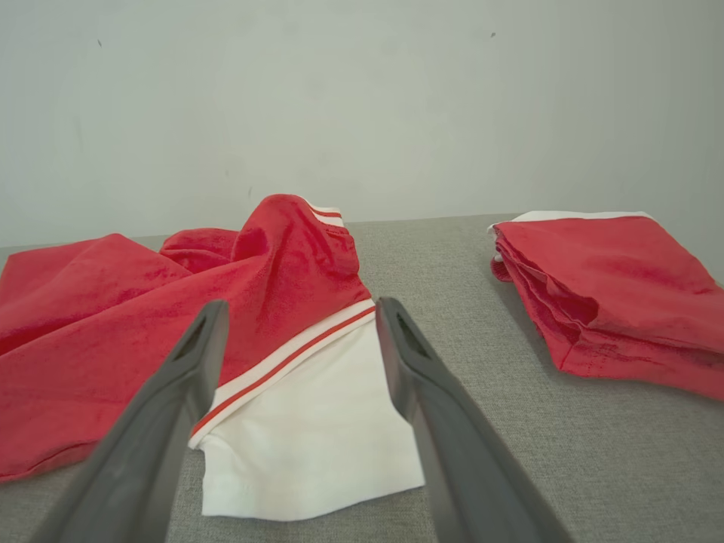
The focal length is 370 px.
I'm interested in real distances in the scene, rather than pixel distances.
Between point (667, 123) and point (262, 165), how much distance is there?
24.80 inches

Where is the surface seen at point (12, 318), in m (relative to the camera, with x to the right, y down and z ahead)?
(-0.220, 0.029, 0.199)

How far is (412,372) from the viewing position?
84mm

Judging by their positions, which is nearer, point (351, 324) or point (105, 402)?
point (105, 402)

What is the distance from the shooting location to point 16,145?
550 millimetres

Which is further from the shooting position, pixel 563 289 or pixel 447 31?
pixel 447 31

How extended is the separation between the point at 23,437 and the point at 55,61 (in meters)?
0.60

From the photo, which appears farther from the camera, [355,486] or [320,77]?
[320,77]

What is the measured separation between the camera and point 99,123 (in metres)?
0.55

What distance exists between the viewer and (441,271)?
0.34 meters

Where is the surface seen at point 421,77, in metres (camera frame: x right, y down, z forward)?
(0.084, -0.280, 0.561)

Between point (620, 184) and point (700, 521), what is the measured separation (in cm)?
61.0

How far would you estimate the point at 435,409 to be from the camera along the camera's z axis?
2.93 inches

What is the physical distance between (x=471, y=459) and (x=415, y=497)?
129mm

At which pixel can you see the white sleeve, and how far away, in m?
(315, 444), 0.187 m

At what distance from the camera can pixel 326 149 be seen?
1.954 ft

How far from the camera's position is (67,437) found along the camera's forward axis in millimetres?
165

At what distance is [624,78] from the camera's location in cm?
57.9
